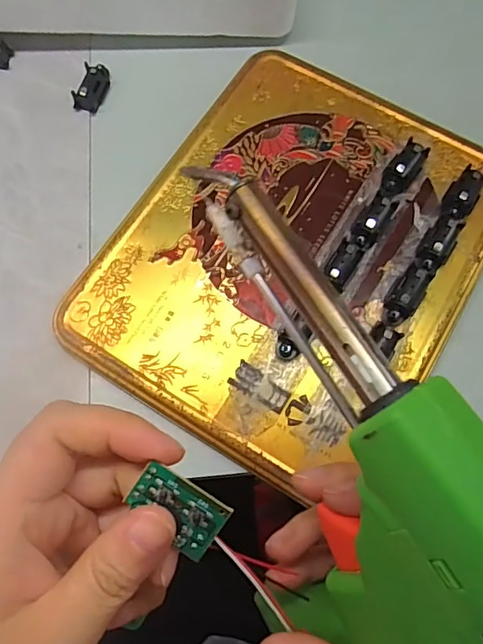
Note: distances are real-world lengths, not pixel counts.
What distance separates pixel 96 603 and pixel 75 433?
4.6 centimetres

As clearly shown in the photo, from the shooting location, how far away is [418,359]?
275mm

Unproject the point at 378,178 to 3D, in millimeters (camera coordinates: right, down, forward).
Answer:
(83, -86, 306)

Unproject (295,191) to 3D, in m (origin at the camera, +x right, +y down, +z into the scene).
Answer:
(0.033, -0.078, 0.305)

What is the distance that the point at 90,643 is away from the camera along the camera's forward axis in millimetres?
139

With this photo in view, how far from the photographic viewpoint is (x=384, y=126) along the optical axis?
320mm

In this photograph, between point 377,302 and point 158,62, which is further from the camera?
point 158,62

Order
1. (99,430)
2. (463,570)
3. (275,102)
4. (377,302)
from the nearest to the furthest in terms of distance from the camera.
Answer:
(463,570) < (99,430) < (377,302) < (275,102)

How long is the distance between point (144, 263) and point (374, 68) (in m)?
0.25

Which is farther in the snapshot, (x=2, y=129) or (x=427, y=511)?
(x=2, y=129)

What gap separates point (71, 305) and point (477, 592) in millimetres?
235

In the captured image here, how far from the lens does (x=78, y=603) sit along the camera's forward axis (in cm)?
13.7

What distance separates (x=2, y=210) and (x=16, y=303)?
0.07m

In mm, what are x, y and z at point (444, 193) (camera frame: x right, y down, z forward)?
(121, -77, 303)

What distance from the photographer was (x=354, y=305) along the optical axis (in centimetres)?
28.4

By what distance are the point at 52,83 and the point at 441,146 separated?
25.9 centimetres

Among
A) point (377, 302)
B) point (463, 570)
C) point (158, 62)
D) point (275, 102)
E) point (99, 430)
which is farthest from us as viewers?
point (158, 62)

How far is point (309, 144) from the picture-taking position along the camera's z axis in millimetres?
315

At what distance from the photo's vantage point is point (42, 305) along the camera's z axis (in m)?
0.30

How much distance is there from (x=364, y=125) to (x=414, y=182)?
0.163 feet

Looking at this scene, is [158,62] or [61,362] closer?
[61,362]

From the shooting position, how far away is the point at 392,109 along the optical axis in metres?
0.32

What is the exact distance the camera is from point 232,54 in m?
0.35
